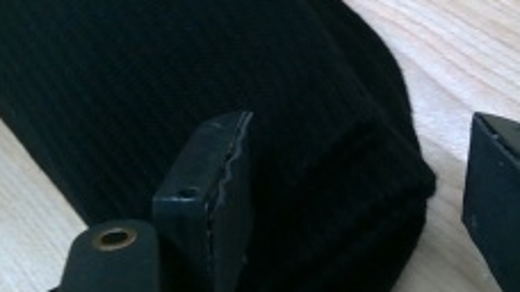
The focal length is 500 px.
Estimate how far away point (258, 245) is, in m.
0.103
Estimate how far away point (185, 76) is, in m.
0.119
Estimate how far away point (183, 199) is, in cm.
6.7
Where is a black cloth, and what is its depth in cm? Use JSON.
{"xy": [144, 19], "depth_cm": 12.3}
